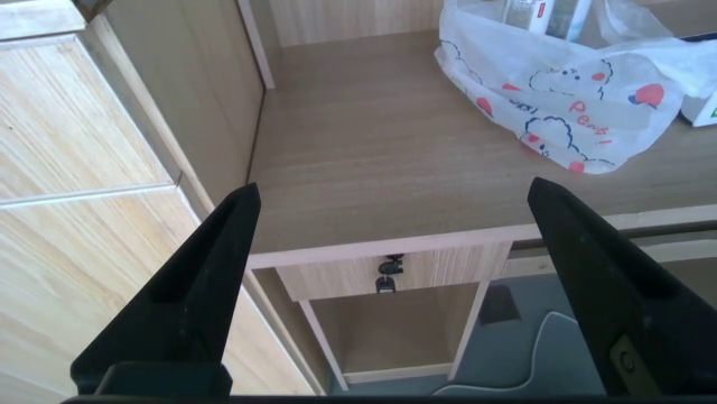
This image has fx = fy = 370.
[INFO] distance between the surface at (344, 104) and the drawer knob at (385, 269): 25.4 centimetres
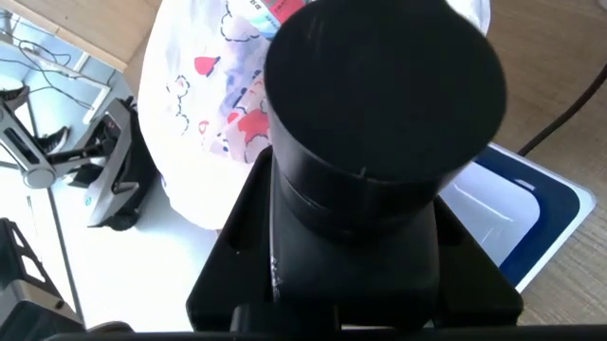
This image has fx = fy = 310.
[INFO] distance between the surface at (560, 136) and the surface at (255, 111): 28.2 centimetres
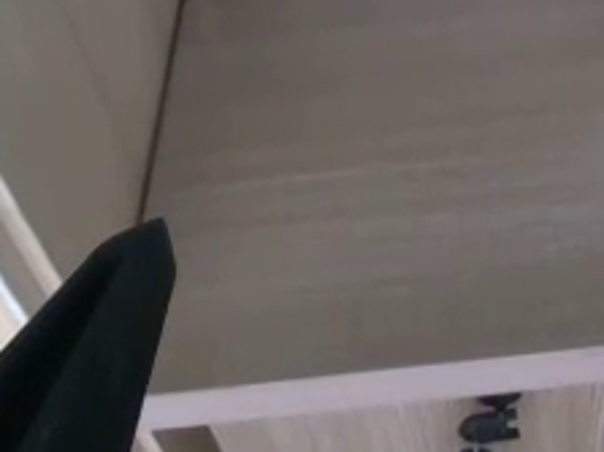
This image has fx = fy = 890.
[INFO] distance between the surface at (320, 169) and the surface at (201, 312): 10.2 centimetres
